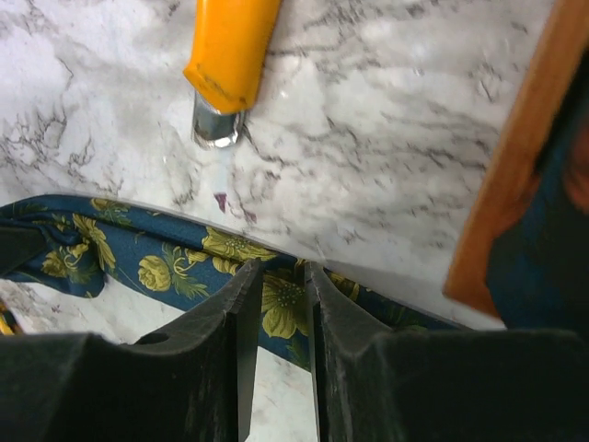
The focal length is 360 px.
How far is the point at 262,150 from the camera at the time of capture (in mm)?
150

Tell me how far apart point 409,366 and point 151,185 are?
7.16 inches

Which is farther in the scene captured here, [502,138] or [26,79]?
[26,79]

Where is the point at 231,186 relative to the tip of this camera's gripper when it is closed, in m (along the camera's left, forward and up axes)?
(0.024, 0.014, 0.036)

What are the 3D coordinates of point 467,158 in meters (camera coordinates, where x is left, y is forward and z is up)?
(-0.054, 0.114, 0.021)

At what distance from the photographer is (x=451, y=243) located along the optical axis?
0.123 metres

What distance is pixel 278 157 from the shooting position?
0.484 ft

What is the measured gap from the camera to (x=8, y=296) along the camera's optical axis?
12.21 inches

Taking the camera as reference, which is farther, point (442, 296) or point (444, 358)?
point (442, 296)

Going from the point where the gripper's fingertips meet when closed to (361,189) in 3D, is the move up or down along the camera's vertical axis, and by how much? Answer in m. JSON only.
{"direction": "up", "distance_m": 0.032}

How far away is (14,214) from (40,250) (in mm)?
29

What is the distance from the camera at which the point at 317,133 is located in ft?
0.449

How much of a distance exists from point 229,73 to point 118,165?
102mm

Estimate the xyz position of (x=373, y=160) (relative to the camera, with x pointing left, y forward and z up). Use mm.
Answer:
(-27, 129, 23)

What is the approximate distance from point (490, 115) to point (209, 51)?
9.6cm

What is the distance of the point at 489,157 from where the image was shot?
111mm

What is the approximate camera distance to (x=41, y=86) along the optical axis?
21.3 cm

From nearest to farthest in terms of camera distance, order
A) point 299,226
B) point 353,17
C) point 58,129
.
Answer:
point 353,17
point 299,226
point 58,129

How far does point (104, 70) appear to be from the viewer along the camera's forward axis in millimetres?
184

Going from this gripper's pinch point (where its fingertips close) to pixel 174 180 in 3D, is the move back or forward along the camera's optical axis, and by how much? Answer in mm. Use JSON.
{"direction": "forward", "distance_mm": 30}

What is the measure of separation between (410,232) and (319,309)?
0.053 m

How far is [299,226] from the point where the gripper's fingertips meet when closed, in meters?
0.020

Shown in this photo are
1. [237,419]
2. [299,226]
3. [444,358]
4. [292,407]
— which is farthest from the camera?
[292,407]

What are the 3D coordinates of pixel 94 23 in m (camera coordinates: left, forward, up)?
(0.102, 0.179, 0.101)

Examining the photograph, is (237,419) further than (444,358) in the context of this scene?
Yes

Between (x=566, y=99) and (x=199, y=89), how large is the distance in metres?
0.118

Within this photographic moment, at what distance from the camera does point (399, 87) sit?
11.9cm
